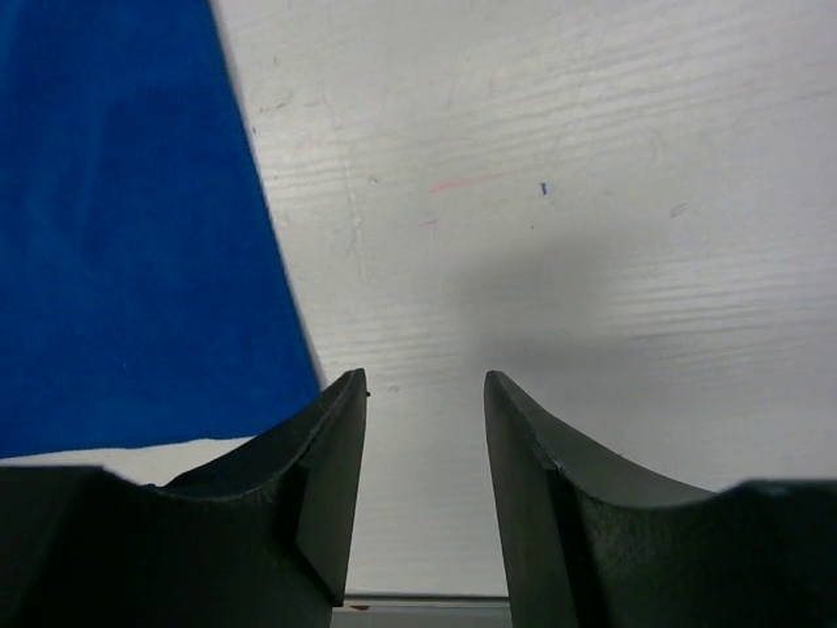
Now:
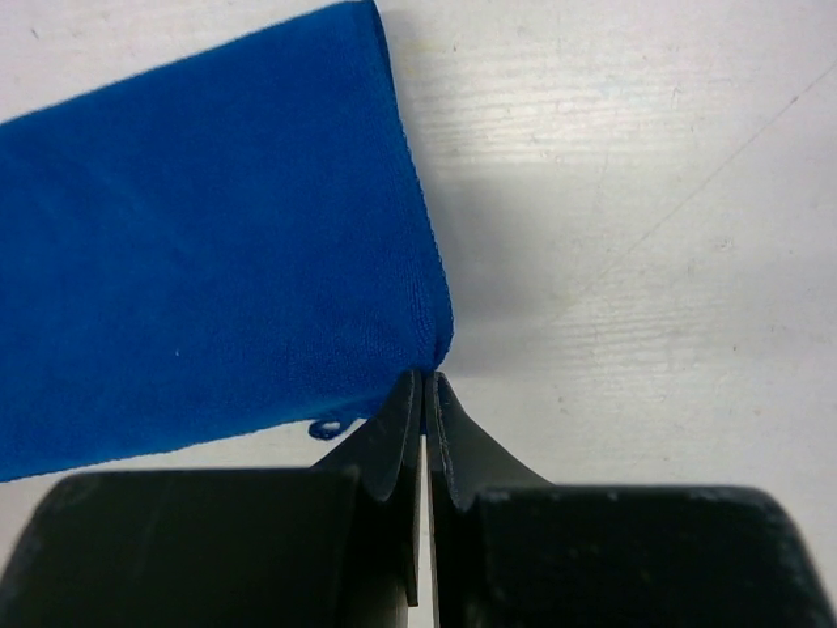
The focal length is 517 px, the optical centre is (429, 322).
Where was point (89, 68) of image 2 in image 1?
out of view
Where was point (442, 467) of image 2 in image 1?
on the gripper
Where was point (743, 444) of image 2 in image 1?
out of view
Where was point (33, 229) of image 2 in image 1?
out of view
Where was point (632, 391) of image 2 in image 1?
out of view
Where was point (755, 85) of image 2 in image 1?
out of view
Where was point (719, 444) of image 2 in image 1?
out of view
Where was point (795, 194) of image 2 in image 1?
out of view
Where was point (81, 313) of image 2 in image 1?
out of view
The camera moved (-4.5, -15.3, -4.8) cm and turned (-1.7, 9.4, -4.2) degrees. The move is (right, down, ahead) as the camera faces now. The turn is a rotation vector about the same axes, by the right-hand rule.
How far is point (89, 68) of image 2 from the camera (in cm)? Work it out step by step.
Match in image 1: out of view, so can't triangulate
Depth ≈ 19.5 cm
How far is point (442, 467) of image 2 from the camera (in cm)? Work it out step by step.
Match in image 1: it moves with the camera, so can't triangulate
Depth ≈ 8.1 cm
